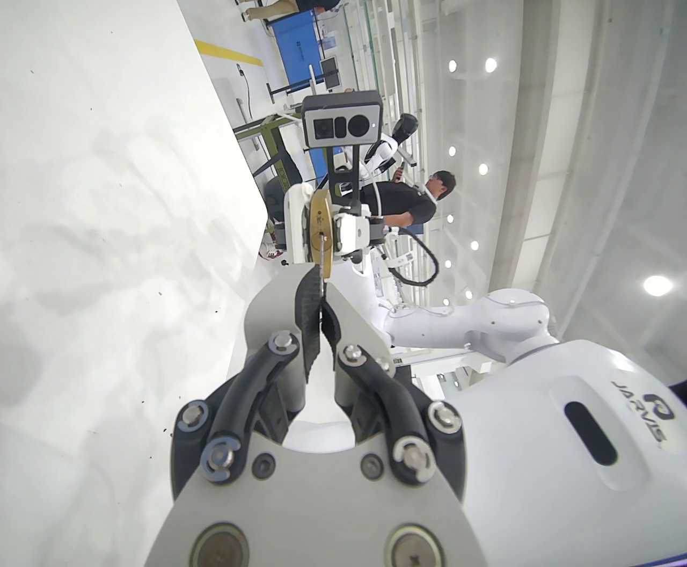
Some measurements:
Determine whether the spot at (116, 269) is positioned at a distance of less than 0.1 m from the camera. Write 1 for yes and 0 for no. 0
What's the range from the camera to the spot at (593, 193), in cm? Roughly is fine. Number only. 261
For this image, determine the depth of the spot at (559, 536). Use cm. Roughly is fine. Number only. 22
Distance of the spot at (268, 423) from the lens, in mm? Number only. 80
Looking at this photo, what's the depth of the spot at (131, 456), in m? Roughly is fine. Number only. 0.18
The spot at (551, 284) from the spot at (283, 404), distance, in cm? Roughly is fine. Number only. 459
